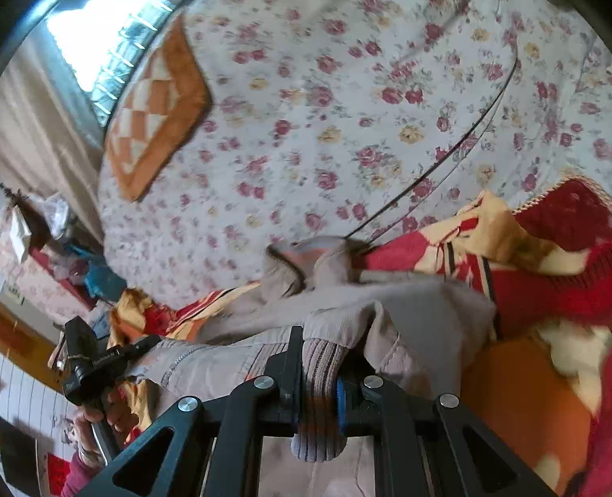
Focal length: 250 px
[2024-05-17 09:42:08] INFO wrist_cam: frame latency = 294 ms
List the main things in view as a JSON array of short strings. ["grey-beige garment", "floral sheet", "red and orange patterned blanket", "orange and white checked item", "black gripper jaws", "black handheld device", "hand", "window", "curtain"]
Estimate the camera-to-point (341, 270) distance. 271 mm, roughly.
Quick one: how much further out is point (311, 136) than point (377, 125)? It's 44 mm deeper.
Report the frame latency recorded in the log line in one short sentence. The frame latency is 294 ms.
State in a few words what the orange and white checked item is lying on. The floral sheet
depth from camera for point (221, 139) I'd estimate 360 mm.
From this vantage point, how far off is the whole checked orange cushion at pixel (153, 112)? About 349 mm.
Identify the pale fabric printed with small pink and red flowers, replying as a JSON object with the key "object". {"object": "floral sheet"}
